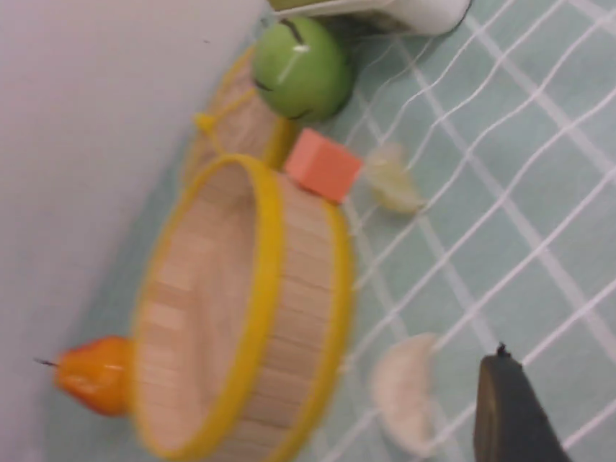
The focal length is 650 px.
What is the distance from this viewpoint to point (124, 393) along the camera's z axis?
0.654 meters

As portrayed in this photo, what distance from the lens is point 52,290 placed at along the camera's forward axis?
100.4 cm

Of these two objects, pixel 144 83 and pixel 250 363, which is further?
pixel 144 83

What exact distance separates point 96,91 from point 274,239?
0.509 meters

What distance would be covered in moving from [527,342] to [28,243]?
81.9 cm

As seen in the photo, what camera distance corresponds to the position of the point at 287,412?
1.293 feet

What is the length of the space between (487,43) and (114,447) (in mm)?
593

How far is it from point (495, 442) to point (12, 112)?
0.838m

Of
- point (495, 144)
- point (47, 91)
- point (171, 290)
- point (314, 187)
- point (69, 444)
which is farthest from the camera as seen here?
point (69, 444)

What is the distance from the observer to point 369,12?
434mm

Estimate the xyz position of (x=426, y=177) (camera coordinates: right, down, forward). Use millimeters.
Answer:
(70, -32, 387)

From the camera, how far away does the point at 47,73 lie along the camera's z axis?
2.574ft

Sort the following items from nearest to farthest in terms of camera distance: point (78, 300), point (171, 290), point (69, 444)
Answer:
point (171, 290) → point (69, 444) → point (78, 300)

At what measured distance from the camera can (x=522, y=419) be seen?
0.090m

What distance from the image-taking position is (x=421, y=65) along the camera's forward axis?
0.434m

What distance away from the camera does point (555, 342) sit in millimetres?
272

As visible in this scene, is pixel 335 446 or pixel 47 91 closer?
pixel 335 446

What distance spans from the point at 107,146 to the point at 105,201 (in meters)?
0.089

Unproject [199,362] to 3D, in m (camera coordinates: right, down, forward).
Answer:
(-0.086, 0.105, 0.521)

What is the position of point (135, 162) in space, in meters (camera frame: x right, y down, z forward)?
(-0.230, -0.091, 0.876)

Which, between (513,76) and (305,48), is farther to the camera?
(305,48)

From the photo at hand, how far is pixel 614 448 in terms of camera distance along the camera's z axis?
23.7 centimetres

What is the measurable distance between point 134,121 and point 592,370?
70.0 cm
